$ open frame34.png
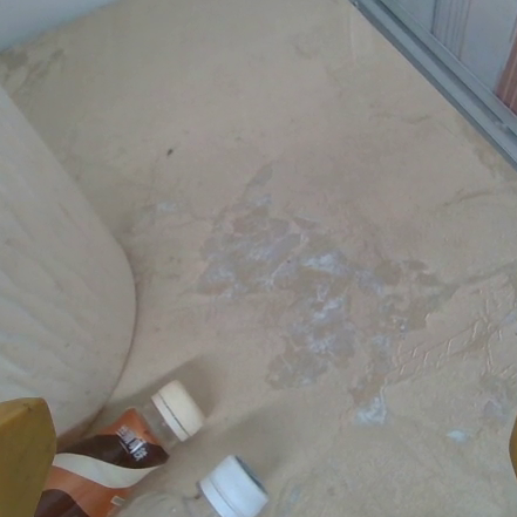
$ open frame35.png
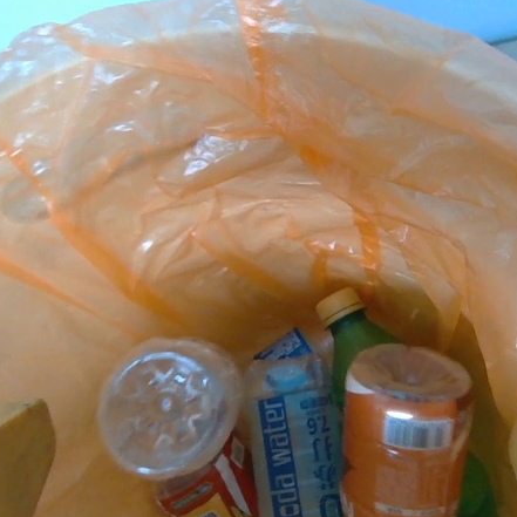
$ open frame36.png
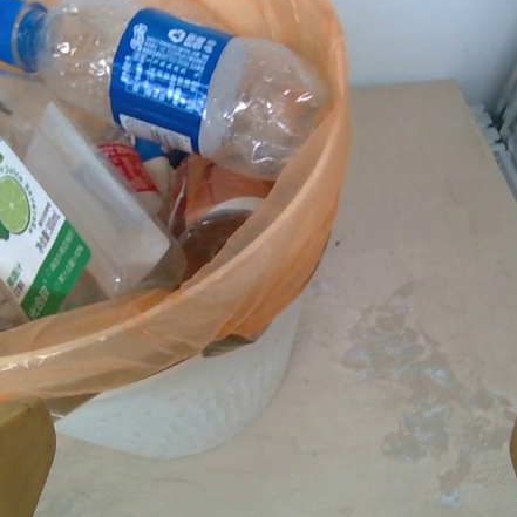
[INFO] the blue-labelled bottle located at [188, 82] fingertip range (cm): 14.5
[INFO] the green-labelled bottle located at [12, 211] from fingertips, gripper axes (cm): left by 10.8 / up by 0.6 / forward by 10.1
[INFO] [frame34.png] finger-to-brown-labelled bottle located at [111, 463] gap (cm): 18.3
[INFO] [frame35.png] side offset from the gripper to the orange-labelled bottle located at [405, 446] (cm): right by 5.3
